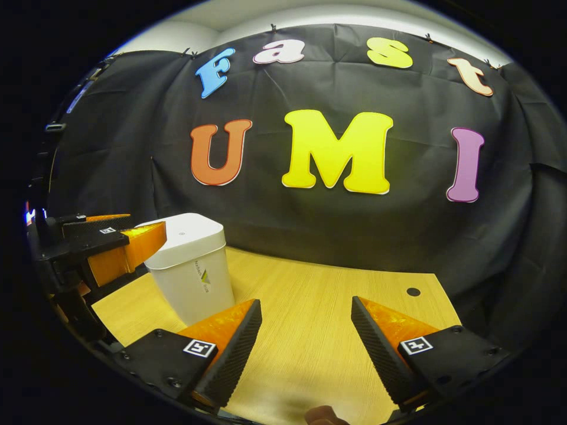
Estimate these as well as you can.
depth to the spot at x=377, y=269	68.3 centimetres
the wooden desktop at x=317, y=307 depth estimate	50.2 centimetres
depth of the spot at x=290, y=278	65.5 centimetres
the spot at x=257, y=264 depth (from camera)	74.6 centimetres
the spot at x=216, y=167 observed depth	77.6 centimetres
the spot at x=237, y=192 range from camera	76.1 centimetres
